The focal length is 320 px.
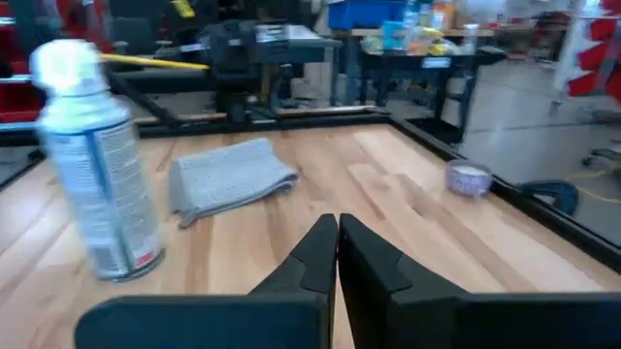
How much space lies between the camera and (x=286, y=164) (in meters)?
0.518

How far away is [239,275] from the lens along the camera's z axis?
0.296m

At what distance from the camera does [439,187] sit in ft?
1.533

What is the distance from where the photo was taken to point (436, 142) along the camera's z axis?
612 millimetres

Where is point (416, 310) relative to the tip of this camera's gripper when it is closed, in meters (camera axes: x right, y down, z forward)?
(0.006, 0.002, -0.061)

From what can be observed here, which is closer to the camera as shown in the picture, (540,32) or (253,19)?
(253,19)

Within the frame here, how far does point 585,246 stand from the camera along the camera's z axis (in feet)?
1.132

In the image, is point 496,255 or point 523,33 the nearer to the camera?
point 496,255

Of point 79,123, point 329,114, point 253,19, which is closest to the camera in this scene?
point 79,123

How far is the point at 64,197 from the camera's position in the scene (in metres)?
0.401

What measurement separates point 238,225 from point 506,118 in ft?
11.788

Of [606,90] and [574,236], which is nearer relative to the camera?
[574,236]

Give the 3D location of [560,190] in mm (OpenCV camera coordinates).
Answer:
(334, 21, 414)

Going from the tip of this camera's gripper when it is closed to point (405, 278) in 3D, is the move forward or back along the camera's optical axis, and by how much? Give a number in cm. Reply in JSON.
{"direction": "back", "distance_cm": 4.6}

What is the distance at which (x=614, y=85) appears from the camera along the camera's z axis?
300.4cm

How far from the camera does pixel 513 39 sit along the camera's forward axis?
13.398 ft

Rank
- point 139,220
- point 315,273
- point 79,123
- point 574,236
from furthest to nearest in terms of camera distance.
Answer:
point 574,236 → point 139,220 → point 79,123 → point 315,273

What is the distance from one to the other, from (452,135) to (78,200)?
2.577 m

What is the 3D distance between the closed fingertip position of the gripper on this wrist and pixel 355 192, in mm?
340

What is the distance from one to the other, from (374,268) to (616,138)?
3.986 meters

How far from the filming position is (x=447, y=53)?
2095 millimetres

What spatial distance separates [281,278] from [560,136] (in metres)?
3.675

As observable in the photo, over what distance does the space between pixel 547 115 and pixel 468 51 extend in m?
1.909

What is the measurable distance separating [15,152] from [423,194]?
0.650m

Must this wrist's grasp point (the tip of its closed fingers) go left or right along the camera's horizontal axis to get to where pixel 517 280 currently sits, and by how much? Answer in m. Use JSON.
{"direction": "right", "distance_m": 0.193}

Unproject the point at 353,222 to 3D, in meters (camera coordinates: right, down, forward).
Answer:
(0.014, 0.014, 0.094)

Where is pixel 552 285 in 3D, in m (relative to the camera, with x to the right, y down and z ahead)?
(0.236, 0.107, 0.302)
